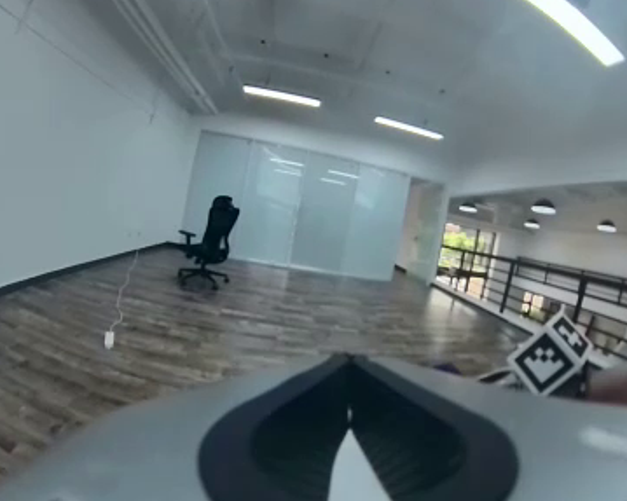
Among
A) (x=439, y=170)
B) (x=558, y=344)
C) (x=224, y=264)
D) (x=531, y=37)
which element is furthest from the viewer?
(x=439, y=170)

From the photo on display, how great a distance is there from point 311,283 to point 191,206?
261.7cm

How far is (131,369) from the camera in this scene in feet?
4.577

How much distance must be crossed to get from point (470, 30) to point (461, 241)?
11.904ft

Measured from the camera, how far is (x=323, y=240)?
4873 millimetres

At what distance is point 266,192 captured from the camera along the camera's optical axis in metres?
4.687

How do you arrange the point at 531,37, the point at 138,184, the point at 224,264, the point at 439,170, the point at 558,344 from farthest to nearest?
the point at 439,170, the point at 224,264, the point at 138,184, the point at 531,37, the point at 558,344

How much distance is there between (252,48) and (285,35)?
671mm

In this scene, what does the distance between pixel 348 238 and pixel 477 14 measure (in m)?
3.977

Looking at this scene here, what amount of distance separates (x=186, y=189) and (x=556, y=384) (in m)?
5.265

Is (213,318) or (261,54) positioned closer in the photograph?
(213,318)

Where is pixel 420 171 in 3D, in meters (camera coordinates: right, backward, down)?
(2.100, -4.806, -1.557)

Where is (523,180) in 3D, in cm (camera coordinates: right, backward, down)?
(316.6, -319.0, -103.2)

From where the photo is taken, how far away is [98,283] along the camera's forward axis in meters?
2.356

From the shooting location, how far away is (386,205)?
4.913m

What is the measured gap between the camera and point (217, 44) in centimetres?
321.0

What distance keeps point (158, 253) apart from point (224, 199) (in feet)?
6.002

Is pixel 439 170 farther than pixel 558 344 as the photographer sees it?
Yes

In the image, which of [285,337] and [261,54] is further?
[261,54]

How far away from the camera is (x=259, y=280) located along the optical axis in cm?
375.2

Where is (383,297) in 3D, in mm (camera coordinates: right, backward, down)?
(1044, -3865, 723)

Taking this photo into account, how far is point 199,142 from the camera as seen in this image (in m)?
4.493

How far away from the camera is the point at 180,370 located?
152.1 centimetres
